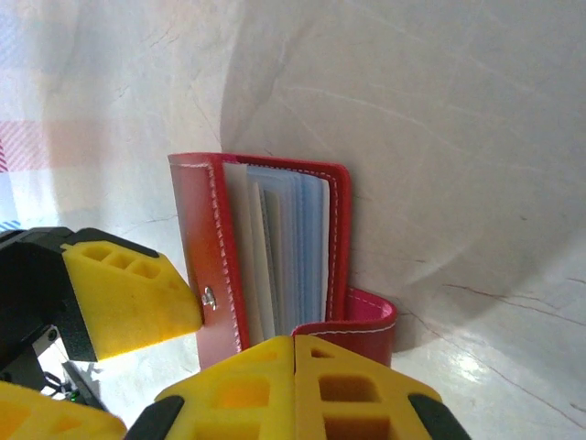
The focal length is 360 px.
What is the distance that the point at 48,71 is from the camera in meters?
0.322

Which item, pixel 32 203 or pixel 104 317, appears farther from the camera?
pixel 32 203

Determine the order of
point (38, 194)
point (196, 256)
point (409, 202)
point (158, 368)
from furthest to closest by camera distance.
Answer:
point (38, 194), point (158, 368), point (196, 256), point (409, 202)

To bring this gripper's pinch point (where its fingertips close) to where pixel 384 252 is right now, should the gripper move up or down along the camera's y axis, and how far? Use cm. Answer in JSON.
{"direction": "up", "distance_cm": 2.5}

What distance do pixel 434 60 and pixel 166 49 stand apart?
13.7 centimetres

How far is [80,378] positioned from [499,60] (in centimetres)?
58.3

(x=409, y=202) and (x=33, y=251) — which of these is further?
(x=33, y=251)

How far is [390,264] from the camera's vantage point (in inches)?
4.34

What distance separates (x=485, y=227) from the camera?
0.089m

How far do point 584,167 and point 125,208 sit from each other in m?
0.251

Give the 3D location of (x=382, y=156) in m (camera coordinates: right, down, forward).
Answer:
(0.027, -0.019, 0.105)

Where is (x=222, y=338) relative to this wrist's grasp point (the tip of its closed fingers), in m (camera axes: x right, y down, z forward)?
(-0.027, 0.010, 0.045)

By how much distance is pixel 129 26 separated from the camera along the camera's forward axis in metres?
0.199

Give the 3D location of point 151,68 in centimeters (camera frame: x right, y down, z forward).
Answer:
(-7.3, -8.1, 19.0)

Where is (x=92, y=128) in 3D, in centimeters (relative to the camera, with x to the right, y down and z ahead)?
(-14.9, -7.0, 27.1)

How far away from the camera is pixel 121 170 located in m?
0.246

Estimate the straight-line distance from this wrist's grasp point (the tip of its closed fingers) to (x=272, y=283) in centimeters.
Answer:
3.3

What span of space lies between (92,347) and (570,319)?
0.593ft

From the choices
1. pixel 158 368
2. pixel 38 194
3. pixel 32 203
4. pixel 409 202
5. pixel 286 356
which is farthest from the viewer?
pixel 32 203

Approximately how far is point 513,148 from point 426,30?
0.037 metres

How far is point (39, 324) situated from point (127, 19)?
16.5 centimetres

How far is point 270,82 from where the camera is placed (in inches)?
5.17

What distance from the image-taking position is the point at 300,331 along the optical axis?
9.9 cm

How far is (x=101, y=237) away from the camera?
0.166 m

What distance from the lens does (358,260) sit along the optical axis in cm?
11.9

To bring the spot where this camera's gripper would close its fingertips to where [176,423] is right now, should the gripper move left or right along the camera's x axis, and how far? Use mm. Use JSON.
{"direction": "left", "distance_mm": 19}

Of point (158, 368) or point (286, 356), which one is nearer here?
point (286, 356)
